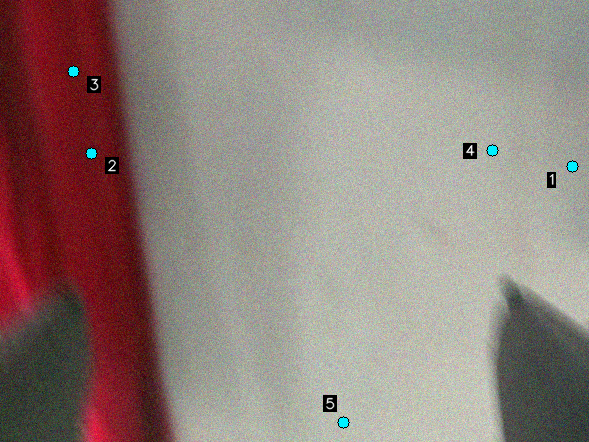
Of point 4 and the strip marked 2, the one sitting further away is the strip marked 2.
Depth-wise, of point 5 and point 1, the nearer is point 1.
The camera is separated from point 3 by 23.8 cm.
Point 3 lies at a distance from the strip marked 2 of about 2.3 cm.
